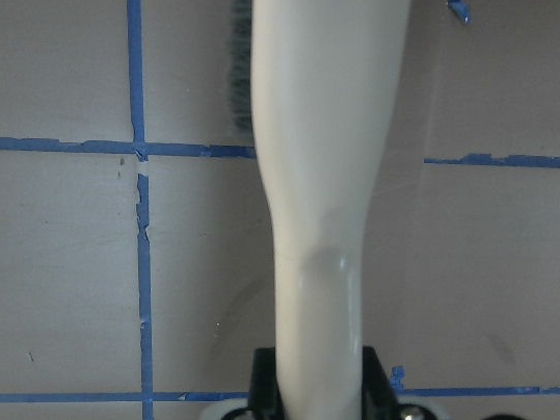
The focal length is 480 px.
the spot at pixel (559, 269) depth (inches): 18.0
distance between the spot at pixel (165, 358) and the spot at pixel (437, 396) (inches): 10.8
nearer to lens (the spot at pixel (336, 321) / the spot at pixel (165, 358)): spot at pixel (336, 321)
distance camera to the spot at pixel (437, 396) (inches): 19.3
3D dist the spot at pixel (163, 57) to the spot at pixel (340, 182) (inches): 11.1
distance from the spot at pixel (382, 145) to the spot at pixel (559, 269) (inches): 15.8
